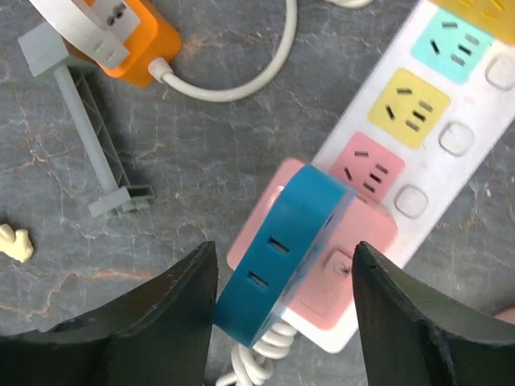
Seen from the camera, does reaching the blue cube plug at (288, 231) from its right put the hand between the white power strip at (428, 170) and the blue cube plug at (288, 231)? yes
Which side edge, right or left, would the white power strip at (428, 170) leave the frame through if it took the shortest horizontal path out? right
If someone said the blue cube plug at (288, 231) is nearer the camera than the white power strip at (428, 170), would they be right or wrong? right
